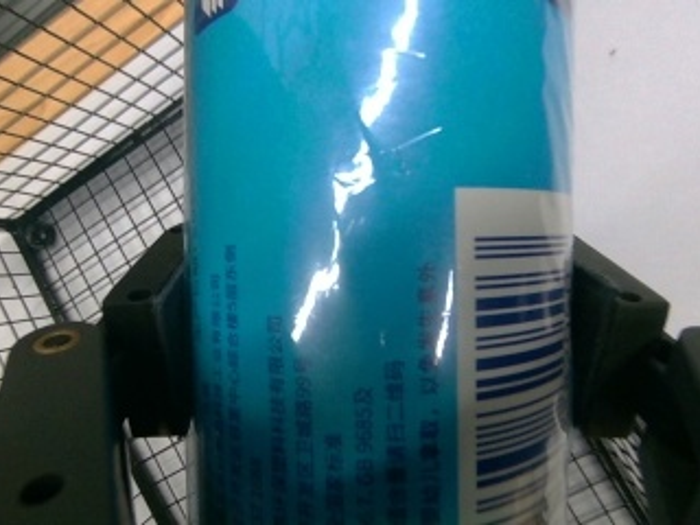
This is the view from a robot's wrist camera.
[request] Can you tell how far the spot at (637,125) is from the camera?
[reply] I'd say 8 inches.
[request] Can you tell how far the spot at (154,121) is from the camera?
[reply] I'd say 9 inches.
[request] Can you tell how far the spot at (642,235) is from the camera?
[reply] I'd say 8 inches.
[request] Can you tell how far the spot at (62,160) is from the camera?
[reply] I'd say 9 inches.
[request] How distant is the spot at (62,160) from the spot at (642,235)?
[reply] Roughly 11 inches in a straight line.
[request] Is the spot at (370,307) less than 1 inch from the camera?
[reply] Nope.
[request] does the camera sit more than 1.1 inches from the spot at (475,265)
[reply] Yep.
